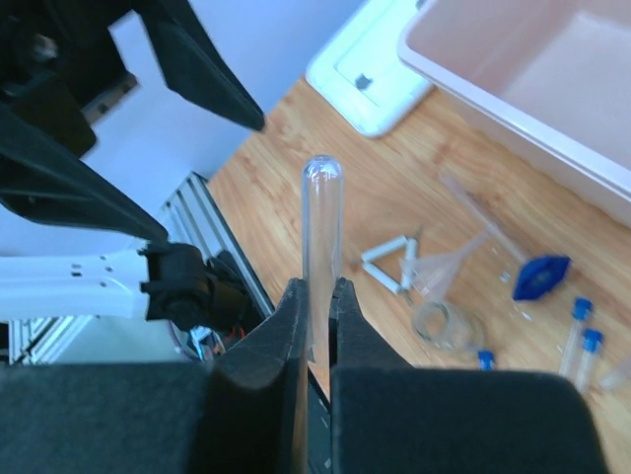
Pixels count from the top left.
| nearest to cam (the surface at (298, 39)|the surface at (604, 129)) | the surface at (604, 129) |
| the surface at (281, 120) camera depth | 69.0 cm |
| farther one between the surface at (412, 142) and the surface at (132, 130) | the surface at (132, 130) |
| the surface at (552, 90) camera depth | 43.1 cm |
